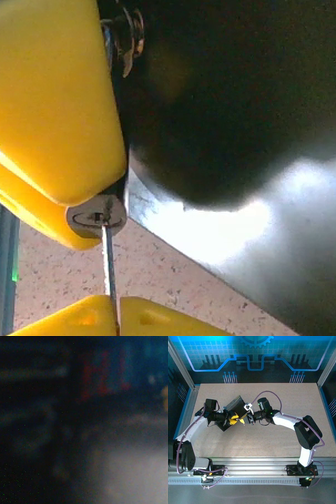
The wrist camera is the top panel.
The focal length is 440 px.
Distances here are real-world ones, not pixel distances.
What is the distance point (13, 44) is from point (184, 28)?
33mm

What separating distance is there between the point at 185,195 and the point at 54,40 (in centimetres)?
4.8

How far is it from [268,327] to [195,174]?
175mm

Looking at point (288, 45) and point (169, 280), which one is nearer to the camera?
point (288, 45)

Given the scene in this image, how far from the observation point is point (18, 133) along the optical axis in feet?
0.227

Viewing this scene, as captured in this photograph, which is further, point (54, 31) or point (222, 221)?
point (222, 221)

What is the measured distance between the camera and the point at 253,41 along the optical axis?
69 mm

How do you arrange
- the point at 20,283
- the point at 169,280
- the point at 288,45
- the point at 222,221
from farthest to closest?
the point at 20,283, the point at 169,280, the point at 222,221, the point at 288,45

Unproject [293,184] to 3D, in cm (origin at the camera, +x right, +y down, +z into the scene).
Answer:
(1.9, 0.3, 7.1)

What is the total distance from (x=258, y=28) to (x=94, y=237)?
61 millimetres

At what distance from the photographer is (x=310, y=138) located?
65 mm

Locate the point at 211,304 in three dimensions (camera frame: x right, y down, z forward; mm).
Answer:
(25, 81, 264)

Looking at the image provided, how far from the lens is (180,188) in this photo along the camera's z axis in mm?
102

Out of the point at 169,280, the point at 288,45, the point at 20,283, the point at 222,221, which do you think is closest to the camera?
the point at 288,45

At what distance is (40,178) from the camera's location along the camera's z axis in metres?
0.073

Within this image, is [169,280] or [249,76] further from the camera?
[169,280]

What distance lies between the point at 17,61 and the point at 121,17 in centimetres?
3.9

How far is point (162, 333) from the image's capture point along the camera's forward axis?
74 millimetres

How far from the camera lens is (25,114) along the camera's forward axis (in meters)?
0.069

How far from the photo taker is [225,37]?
7.4 centimetres

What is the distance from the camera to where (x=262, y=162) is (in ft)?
0.248

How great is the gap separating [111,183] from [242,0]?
3.8 centimetres

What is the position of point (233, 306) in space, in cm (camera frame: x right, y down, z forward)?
(3.7, 7.9, 25.7)
